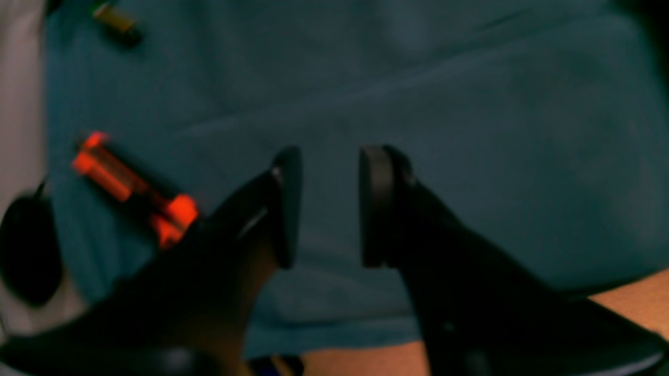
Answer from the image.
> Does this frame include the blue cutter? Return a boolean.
False
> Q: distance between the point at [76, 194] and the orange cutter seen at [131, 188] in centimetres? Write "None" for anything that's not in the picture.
6.2
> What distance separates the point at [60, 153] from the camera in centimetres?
24.9
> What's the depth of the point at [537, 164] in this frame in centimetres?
18.4
